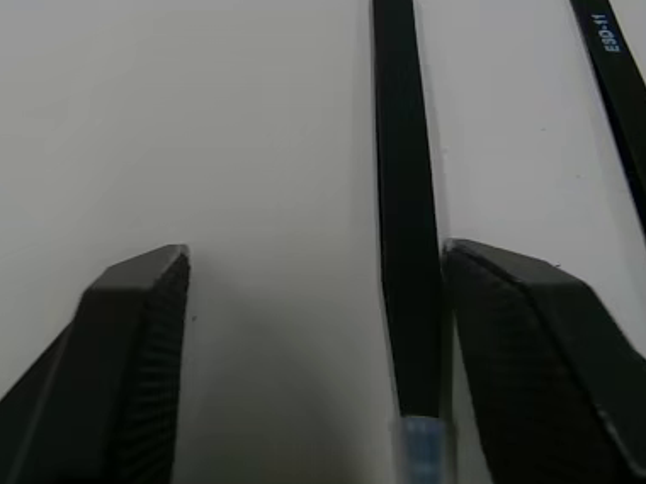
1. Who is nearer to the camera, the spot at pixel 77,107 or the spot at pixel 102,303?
For the spot at pixel 77,107 versus the spot at pixel 102,303, closer to the camera is the spot at pixel 102,303.
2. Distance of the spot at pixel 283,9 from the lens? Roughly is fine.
The estimated depth of the spot at pixel 283,9 from the camera is 14 centimetres.
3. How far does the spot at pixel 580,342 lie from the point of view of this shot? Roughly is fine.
The spot at pixel 580,342 appears at a camera distance of 7 centimetres.
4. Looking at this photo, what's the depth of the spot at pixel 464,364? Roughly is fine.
In this image, the depth of the spot at pixel 464,364 is roughly 9 centimetres.
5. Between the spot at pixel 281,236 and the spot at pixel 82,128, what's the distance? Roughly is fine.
The spot at pixel 281,236 and the spot at pixel 82,128 sit about 4 centimetres from each other.
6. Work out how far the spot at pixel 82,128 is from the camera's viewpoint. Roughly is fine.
Seen from the camera, the spot at pixel 82,128 lies at a depth of 12 centimetres.
